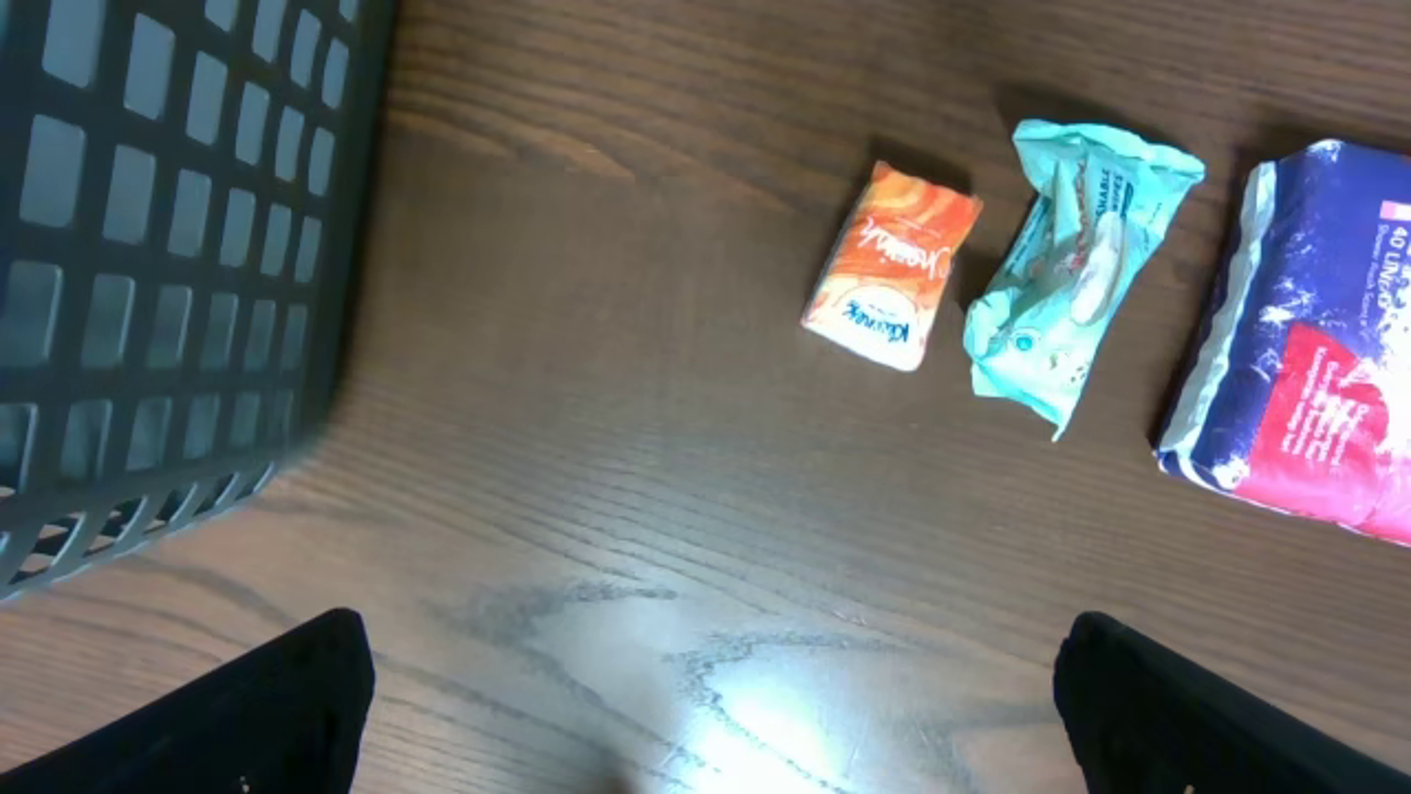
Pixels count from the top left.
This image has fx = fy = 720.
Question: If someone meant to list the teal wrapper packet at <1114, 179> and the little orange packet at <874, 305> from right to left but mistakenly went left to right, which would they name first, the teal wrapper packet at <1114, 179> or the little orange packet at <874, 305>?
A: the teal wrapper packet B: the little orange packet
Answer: B

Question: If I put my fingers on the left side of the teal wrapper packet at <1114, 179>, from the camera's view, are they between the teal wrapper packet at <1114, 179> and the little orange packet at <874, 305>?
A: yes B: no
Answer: A

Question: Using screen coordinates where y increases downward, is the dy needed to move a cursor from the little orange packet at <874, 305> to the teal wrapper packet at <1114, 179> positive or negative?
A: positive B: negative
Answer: B

